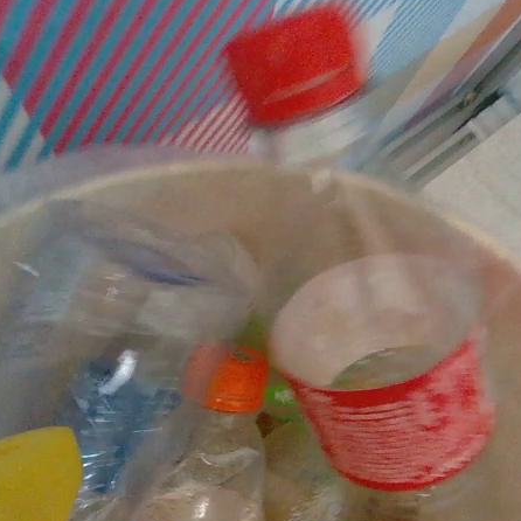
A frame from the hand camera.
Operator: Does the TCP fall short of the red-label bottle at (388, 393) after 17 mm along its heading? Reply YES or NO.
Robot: YES
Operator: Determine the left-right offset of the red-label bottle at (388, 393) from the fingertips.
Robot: Right 21 mm
